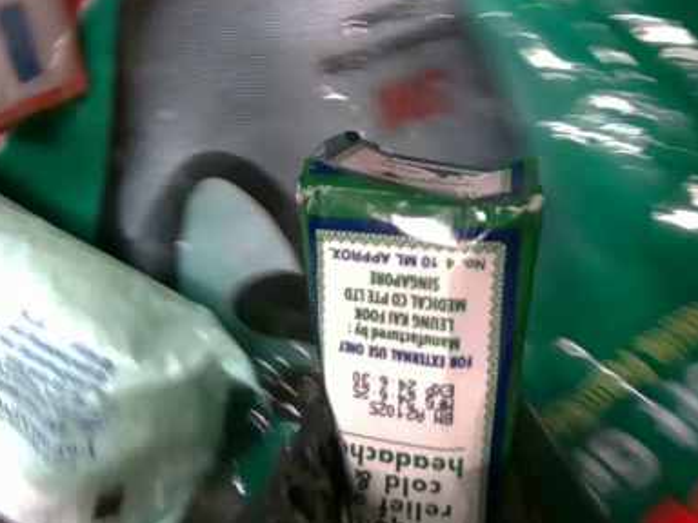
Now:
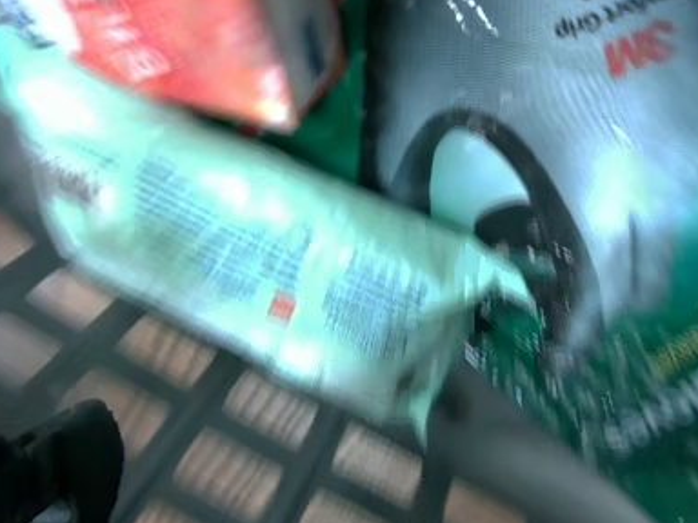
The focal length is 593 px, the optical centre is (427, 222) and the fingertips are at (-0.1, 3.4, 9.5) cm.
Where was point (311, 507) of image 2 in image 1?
out of view
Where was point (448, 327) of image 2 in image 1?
[164, 427]
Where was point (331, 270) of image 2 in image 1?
out of view
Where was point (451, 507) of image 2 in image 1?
out of view
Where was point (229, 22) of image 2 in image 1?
out of view
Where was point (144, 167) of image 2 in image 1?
out of view
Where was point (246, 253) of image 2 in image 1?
out of view
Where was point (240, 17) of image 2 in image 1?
out of view
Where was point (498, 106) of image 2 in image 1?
[262, 153]
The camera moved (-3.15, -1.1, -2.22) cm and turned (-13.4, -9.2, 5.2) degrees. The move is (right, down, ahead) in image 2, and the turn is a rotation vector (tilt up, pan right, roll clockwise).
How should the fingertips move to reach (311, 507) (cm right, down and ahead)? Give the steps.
Same point in image 1: out of view, so can't triangulate
Estimated depth ≈ 15.8 cm
Right of the camera = (x - centre x) × depth / focal length = (311 - 427) × 15.8 / 593 = -3.1 cm
Down from the camera = (y - centre y) × depth / focal length = (507 - 222) × 15.8 / 593 = 7.6 cm
From the fingertips = (right, down, depth) - fingertips = (-3.1, 7.6, 15.8) - (-0.1, 3.4, 9.5) = (-3.0, 4.2, 6.3) cm
Between the fingers? no
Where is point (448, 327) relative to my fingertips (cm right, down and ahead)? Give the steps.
Same point in image 1: (164, 427)
Lens distortion: small
Corrected for the turn = (164, 427) rotated by (13.4, 9.2, -5.2) degrees = (293, 291)
Disparity in x = 293 - 448 = -155 px
Pixels from centre = 293 - 427 = -134 px
Depth = (focal length × move right - pixels from centre × move ahead) / disparity = (593 × (-3.15) - (-134) × (-2.22)) / (-155) = (-1867.95 - 297.48) / (-155) = -2165.43 / (-155) = 14.0 cm
Right of the camera = (x - centre x) × depth / focal length = (448 - 427) × 14.0 / 593 = 0.5 cm
Down from the camera = (y - centre y) × depth / focal length = (327 - 222) × 14.0 / 593 = 2.5 cm
From the fingertips = (right, down, depth) - fingertips = (0.5, 2.5, 14.0) - (-0.1, 3.4, 9.5) = (0.6, -0.9, 4.5) cm
Between the fingers? no
